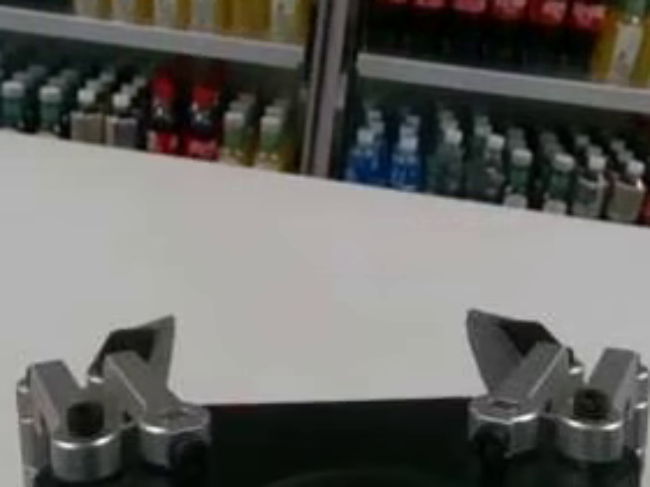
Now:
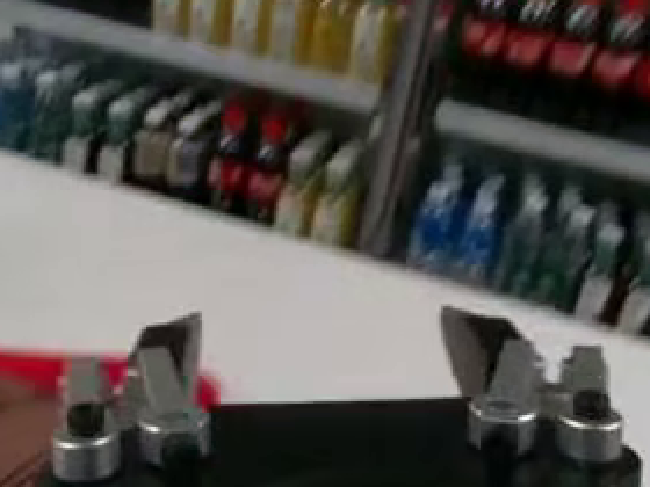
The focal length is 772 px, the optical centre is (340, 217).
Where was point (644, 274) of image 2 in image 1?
[553, 188]
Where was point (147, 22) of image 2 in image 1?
[68, 5]
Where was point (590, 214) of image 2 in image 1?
[501, 140]
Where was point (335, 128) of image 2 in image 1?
[258, 91]
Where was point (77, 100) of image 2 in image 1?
[6, 89]
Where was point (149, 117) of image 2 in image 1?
[81, 97]
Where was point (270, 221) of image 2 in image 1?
hidden
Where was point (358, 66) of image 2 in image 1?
[279, 27]
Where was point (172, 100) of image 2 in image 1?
[99, 80]
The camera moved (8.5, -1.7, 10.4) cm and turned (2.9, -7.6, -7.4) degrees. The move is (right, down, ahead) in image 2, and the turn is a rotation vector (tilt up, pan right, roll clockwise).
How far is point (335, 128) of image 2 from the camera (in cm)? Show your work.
Match in image 1: (258, 91)
Lens distortion: small
Without the rotation = (258, 91) rotated by (-2.9, 7.6, 7.4) degrees = (375, 128)
Shift in x = 375 - 335 = 40 px
Pixels from centre = 375 - 340 = 35 px
Depth = (focal length · move right - pixels from centre · move ahead) / shift = (772 · 8.5 - 35 · 10.4) / 40 = (6562 - 364) / 40 = 6198 / 40 = 154.9 cm
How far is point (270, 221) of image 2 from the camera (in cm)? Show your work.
Match in image 1: hidden, so can't triangulate
Estimated depth ≈ 144.6 cm
